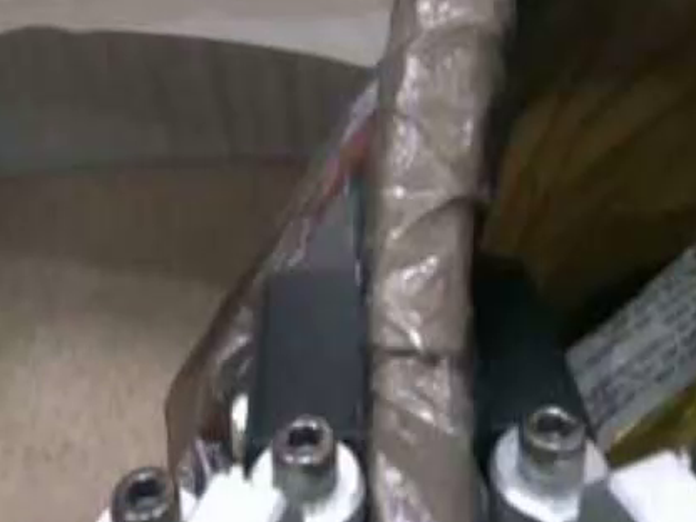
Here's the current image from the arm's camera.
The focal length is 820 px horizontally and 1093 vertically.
Question: Depth of the spot at (x=126, y=447) from the viewer (m)? Tell me briefly.
Answer: Approximately 0.636 m.

Question: Give an estimate of the distance between the spot at (x=143, y=79) and the spot at (x=40, y=303). In m, please. Tell me briefly.
Answer: Around 0.174 m.

Question: What is the depth value of the spot at (x=143, y=79) (m)? Answer in a sentence.
Answer: I'd say 0.711 m.

Question: Estimate how far from the lens the spot at (x=92, y=261) is. In m, please. Tell me briefly.
Answer: 0.734 m.

Question: What's the camera depth reading for the spot at (x=296, y=86) (m)? Answer in a sentence.
Answer: The camera is 0.694 m from the spot at (x=296, y=86).

Question: Checking: how far is the spot at (x=285, y=7) from the spot at (x=92, y=261) (m)? Tell me briefly.
Answer: Estimated: 0.354 m.

Question: Please compute the straight-line distance between the spot at (x=126, y=447) and the spot at (x=0, y=360). In m, please. Tell me briefly.
Answer: 0.141 m

Question: What distance is the spot at (x=0, y=360) from the camera at (m)? Tell me briefly.
Answer: Roughly 0.688 m.

